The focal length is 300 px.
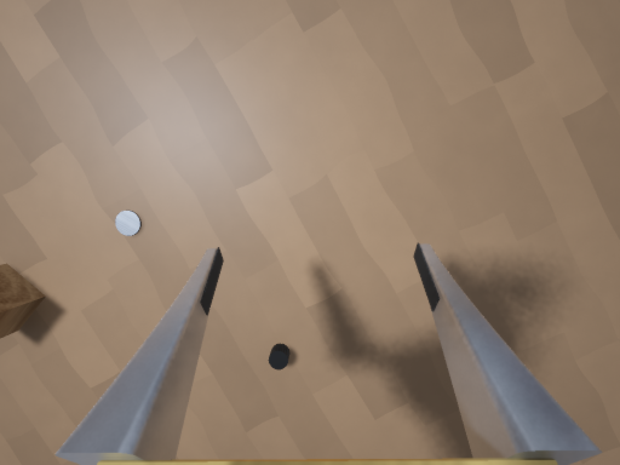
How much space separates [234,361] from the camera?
24.7 cm

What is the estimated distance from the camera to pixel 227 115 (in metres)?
0.224

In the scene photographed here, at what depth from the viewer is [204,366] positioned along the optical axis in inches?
9.78

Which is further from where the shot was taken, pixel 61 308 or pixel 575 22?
pixel 61 308

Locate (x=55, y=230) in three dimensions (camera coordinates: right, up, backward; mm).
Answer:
(-207, 1, -240)

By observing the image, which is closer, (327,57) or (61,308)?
(327,57)

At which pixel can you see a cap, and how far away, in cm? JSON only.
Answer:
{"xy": [279, 356], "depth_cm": 23.1}

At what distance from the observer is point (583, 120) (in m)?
0.213

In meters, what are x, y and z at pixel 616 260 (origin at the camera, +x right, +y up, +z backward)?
(0.232, -0.022, -0.224)

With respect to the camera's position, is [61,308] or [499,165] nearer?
[499,165]

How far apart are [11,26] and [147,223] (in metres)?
0.176

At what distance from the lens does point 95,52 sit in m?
0.223

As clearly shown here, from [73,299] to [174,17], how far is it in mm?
237

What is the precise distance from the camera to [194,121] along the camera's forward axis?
22.5 centimetres

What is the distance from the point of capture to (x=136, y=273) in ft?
0.792

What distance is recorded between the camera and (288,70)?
21.8cm

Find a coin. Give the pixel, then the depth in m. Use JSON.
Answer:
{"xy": [128, 223], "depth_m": 0.235}

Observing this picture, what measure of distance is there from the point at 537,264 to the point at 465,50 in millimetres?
168

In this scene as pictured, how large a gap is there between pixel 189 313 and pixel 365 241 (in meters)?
0.151
